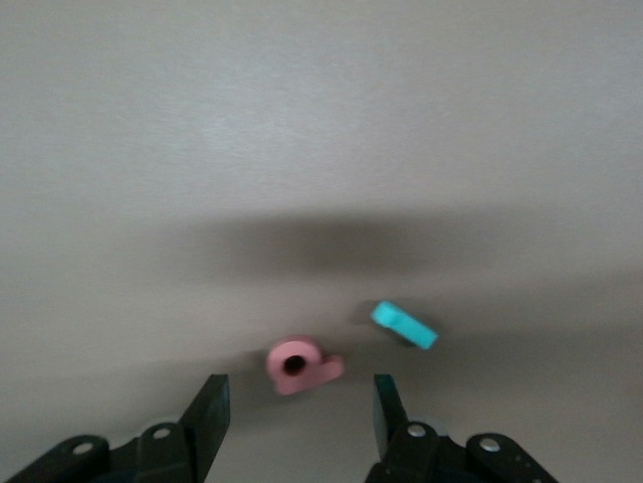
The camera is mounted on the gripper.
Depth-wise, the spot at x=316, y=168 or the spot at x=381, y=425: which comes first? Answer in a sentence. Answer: From the camera's viewpoint, the closer of the spot at x=316, y=168 and the spot at x=381, y=425 is the spot at x=381, y=425.
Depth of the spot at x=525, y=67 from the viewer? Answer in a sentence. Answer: From the lens, the spot at x=525, y=67 is about 17.1 centimetres away.
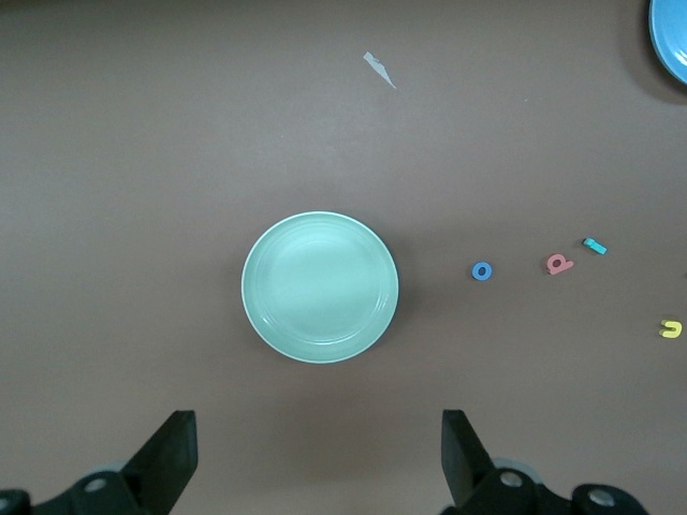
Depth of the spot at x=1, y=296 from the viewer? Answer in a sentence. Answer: From the lens, the spot at x=1, y=296 is about 54.9 centimetres away.
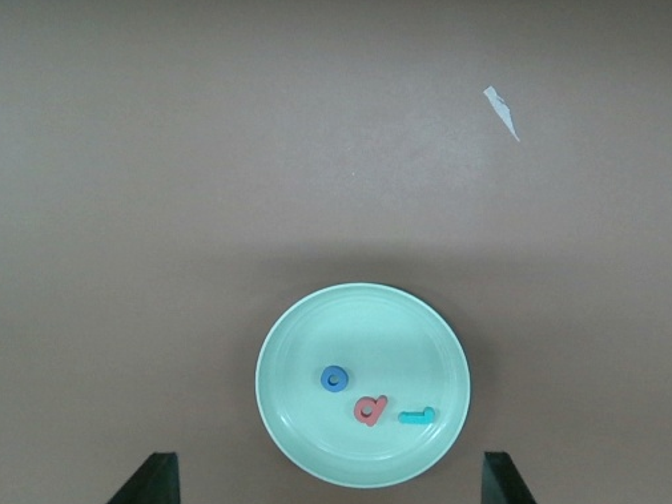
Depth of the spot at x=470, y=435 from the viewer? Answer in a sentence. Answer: From the lens, the spot at x=470, y=435 is about 48.7 centimetres away.
